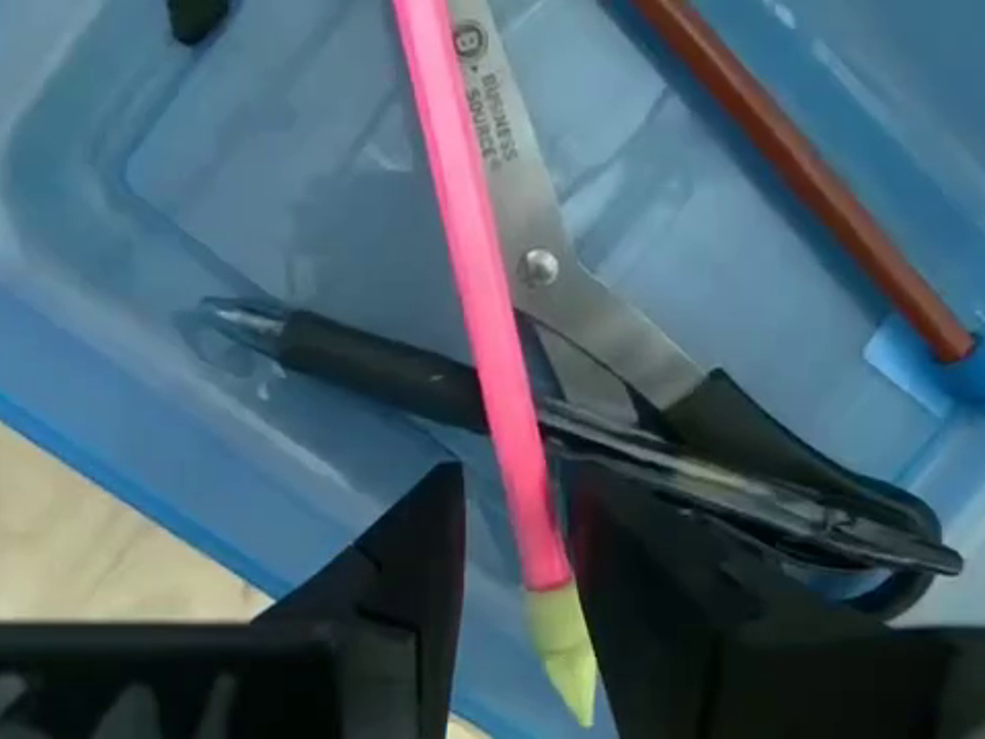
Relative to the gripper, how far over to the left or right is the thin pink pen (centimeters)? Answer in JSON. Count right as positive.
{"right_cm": 0.7}
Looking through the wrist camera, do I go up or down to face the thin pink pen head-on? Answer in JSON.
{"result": "down"}
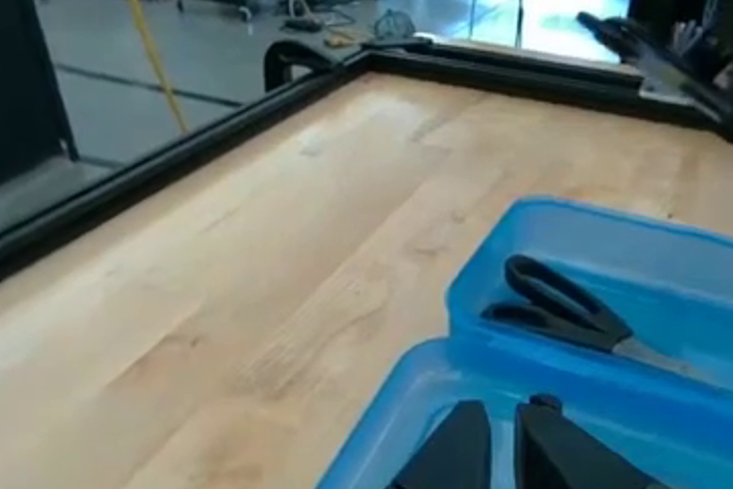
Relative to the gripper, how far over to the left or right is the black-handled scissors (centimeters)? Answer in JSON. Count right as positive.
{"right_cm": 5.8}
